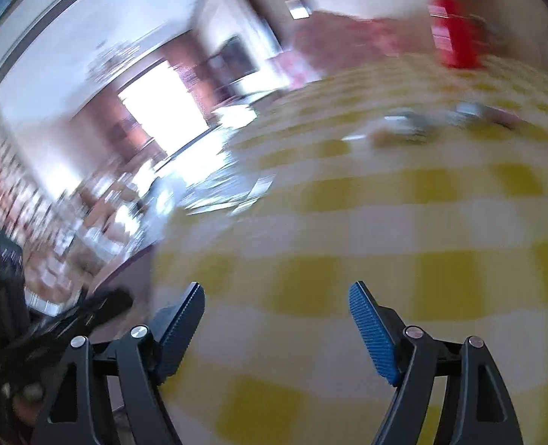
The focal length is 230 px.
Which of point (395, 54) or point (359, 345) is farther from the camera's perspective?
point (395, 54)

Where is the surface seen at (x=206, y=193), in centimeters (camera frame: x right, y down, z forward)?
(-12.8, -5.6, 42.5)

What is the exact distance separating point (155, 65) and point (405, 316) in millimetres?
5443

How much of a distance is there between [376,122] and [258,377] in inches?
15.62

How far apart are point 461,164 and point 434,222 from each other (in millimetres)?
101

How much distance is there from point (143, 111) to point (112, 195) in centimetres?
266.3

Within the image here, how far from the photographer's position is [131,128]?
3963 mm

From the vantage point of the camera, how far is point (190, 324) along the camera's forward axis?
90mm

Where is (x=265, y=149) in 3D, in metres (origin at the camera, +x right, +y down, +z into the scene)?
(-0.017, -0.147, 0.451)

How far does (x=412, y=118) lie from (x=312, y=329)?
0.29 m

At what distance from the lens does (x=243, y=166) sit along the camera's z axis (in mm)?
434

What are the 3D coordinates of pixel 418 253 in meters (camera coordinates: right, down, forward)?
(0.116, 0.024, 0.160)

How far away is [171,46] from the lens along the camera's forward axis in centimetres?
349.7

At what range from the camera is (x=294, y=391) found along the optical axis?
0.13 metres

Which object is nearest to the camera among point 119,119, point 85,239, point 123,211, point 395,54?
point 395,54

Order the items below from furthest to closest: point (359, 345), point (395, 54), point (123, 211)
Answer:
point (123, 211), point (395, 54), point (359, 345)

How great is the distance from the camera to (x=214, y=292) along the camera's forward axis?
0.756 ft

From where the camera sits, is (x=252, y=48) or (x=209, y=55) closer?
(x=252, y=48)

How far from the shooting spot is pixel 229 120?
3913 mm

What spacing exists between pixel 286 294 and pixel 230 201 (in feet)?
0.67

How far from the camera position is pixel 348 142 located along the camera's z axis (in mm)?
330

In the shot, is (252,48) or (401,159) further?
(252,48)

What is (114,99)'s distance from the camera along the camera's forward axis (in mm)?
3509
